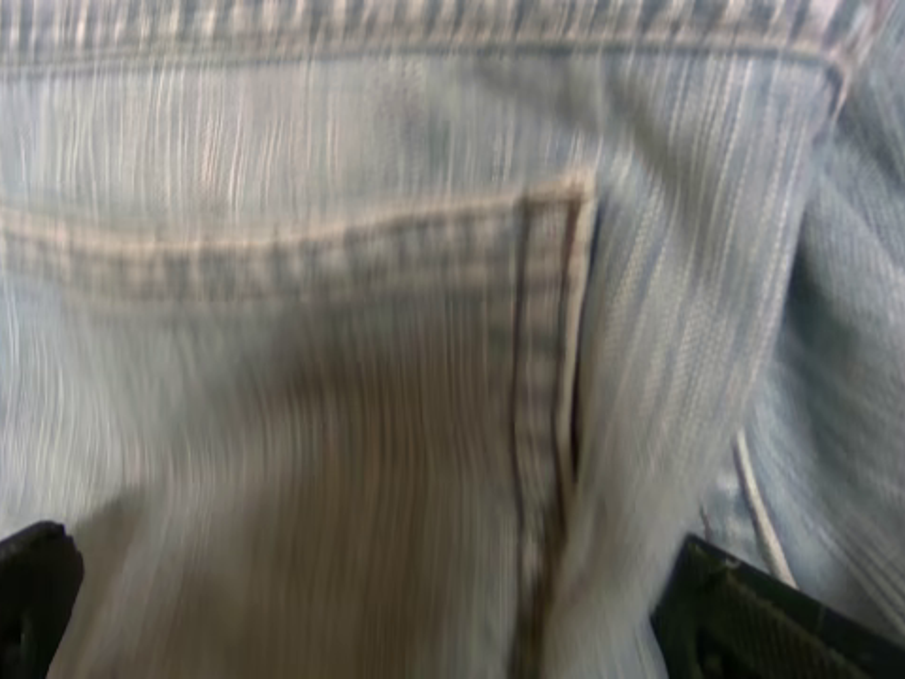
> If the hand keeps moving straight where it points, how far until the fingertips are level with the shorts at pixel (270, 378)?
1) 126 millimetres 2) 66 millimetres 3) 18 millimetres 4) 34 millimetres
3
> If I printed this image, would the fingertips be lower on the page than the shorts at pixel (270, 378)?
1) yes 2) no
1
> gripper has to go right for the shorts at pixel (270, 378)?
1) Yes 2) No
2
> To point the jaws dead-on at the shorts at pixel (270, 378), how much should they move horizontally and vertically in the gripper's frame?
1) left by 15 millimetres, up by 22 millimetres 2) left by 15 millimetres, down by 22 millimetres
1
